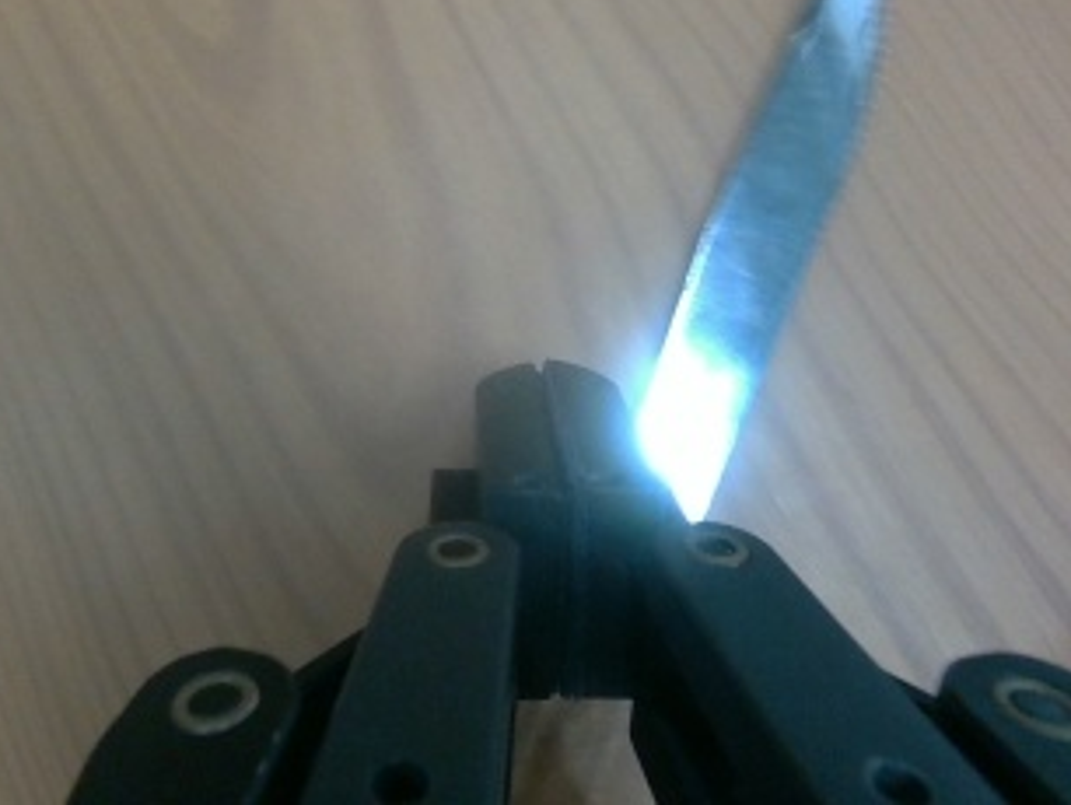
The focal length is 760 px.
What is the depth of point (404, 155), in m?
0.120
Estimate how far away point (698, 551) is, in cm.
7.1
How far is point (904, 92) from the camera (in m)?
0.118
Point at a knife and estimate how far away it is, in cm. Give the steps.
Position in the image: (771, 250)
Edges: (711, 211), (809, 251)
Span in the image = √((809 − 711)² + (251 − 211)²) = 106 px
Real span ≈ 1.6 cm
Distance from the camera = focal length × real span ÷ span in the image = 760 × 1.6 ÷ 106 = 11.5 cm
